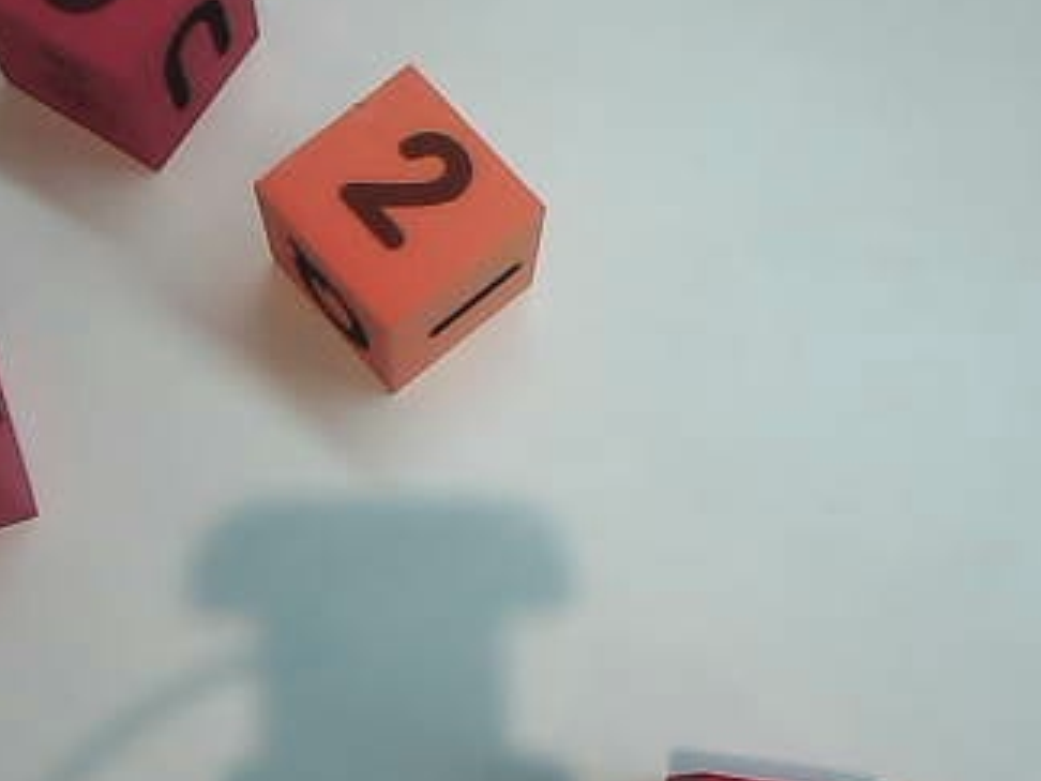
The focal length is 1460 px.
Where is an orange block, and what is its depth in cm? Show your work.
Position in the image: (406, 226)
Opposite edges: (323, 130), (482, 320)
Size in the image = √((482 - 323)² + (320 - 130)²) = 248 px
True size ≈ 6.4 cm
Distance from the camera = focal length × true size / size in the image = 1460 × 6.4 / 248 = 37.7 cm
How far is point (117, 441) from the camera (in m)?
0.382
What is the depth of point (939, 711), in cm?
37.6
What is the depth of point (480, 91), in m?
0.417
